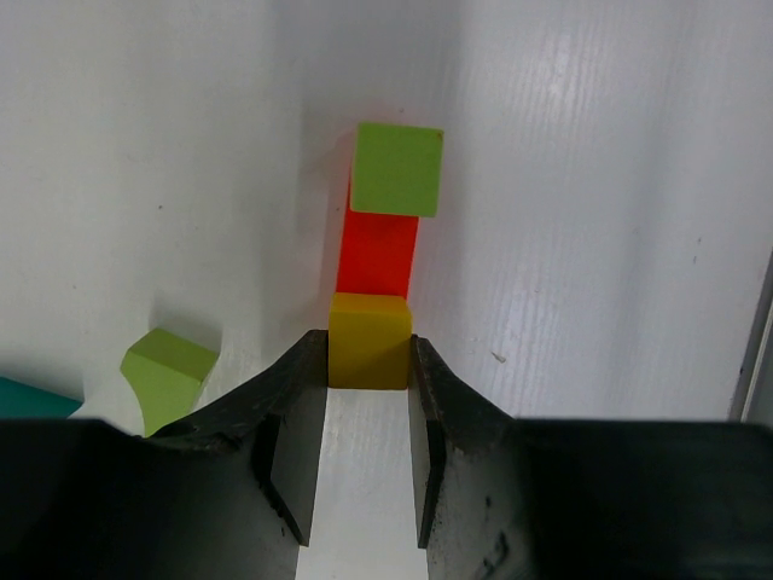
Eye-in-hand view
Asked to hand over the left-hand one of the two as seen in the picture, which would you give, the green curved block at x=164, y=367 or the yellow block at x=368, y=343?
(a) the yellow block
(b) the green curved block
(b) the green curved block

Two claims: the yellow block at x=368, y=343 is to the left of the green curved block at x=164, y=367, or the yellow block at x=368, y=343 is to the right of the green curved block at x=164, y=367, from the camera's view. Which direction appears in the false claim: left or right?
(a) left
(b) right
(a) left

